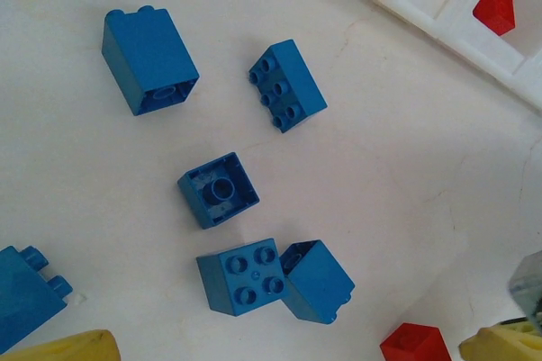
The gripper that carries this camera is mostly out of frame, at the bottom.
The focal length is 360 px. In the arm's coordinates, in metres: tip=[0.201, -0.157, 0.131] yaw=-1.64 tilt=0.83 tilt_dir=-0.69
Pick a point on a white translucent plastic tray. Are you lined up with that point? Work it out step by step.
White translucent plastic tray: at (531, 58)
Where the gripper would land if it went straight down: (178, 316)
Offset right in the picture: about 0.316 m
Offset up in the picture: about 0.233 m
Picture right, in the arm's axes = (cos(yaw), sin(yaw)) = (cos(-1.64), sin(-1.64)) = (-0.069, -0.998)
Picture up, in the arm's axes = (-sin(yaw), cos(yaw)) = (0.998, -0.069)
Move = offset right * picture right + offset up * picture up = 0.316 * (-0.069, -0.998) + 0.233 * (0.998, -0.069) = (0.211, -0.331) m
Target = tip + move = (0.201, -0.157) + (0.211, -0.331) = (0.412, -0.488) m
Length of the move = sqrt(0.211^2 + (-0.331)^2) = 0.393 m
Lined up (within 0.02 m)? 0.393 >= 0.02, so no
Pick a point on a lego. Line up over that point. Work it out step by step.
Lego: at (217, 189)
Where the gripper would land if it went straight down: (178, 316)
Offset right in the picture: about 0.011 m
Offset up in the picture: about 0.068 m
Picture right, in the arm's axes = (cos(yaw), sin(yaw)) = (cos(-1.64), sin(-1.64)) = (-0.069, -0.998)
Picture up, in the arm's axes = (-sin(yaw), cos(yaw)) = (0.998, -0.069)
Move = offset right * picture right + offset up * picture up = 0.011 * (-0.069, -0.998) + 0.068 * (0.998, -0.069) = (0.067, -0.016) m
Target = tip + move = (0.201, -0.157) + (0.067, -0.016) = (0.268, -0.173) m
Length of the move = sqrt(0.067^2 + (-0.016)^2) = 0.069 m
Lined up already (within 0.02 m)? 0.069 >= 0.02, so no
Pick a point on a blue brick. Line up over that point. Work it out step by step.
Blue brick: at (281, 76)
Where the gripper would land if it went straight down: (178, 316)
Offset right in the picture: about 0.045 m
Offset up in the picture: about 0.141 m
Picture right, in the arm's axes = (cos(yaw), sin(yaw)) = (cos(-1.64), sin(-1.64)) = (-0.069, -0.998)
Picture up, in the arm's axes = (-sin(yaw), cos(yaw)) = (0.998, -0.069)
Move = offset right * picture right + offset up * picture up = 0.045 * (-0.069, -0.998) + 0.141 * (0.998, -0.069) = (0.138, -0.055) m
Target = tip + move = (0.201, -0.157) + (0.138, -0.055) = (0.339, -0.212) m
Length of the move = sqrt(0.138^2 + (-0.055)^2) = 0.149 m
Lined up already (within 0.02 m)? 0.149 >= 0.02, so no
